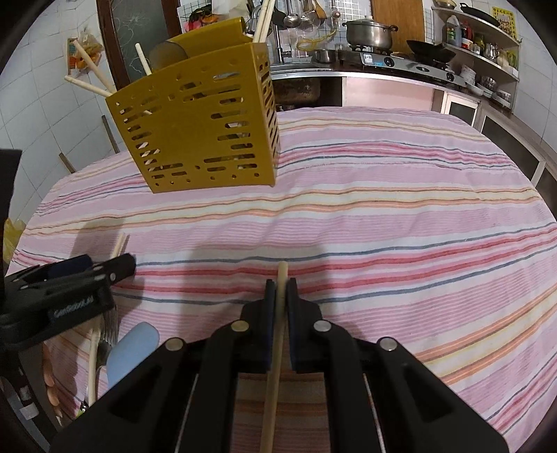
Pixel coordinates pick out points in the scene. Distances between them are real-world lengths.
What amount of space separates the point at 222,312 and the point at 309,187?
4.79 inches

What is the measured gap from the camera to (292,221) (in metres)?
0.157

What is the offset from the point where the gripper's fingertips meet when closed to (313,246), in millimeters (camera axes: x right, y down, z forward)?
(21, -25, 12)

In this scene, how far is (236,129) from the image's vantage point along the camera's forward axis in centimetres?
15.9

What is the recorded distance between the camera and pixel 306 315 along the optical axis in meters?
0.084

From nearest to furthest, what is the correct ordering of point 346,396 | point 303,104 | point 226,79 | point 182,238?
point 346,396 → point 226,79 → point 182,238 → point 303,104

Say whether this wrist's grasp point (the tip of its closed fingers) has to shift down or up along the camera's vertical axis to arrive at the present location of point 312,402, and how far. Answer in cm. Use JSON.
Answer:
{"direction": "down", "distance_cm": 5.0}

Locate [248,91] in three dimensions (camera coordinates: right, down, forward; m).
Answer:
(-0.023, -0.100, 0.133)

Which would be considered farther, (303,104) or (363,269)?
(303,104)

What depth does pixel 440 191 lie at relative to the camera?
0.526ft

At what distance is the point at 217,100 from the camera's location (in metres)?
0.139

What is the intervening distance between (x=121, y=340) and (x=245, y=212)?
0.140 meters

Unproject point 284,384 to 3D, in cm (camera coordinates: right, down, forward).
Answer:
(0.2, 8.0, 8.9)

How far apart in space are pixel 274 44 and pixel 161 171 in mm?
1268

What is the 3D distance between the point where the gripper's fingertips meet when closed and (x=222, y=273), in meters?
0.040

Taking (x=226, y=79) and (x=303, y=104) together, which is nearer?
(x=226, y=79)

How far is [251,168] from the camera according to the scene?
0.617ft

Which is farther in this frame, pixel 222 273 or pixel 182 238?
pixel 182 238

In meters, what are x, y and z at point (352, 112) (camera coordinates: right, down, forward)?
(0.111, -0.177, 0.280)

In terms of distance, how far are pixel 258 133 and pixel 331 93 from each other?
0.884 m

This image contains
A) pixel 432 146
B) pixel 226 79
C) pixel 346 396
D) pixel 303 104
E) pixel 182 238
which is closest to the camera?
pixel 346 396

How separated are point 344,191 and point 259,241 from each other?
0.082 metres

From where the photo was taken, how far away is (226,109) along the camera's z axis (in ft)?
0.475

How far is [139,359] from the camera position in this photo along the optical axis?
95 mm

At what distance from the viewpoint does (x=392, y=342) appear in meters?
0.062

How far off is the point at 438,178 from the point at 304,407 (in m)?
0.228

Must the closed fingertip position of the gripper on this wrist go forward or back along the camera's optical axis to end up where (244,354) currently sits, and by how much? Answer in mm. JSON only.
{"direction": "back", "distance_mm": 66}
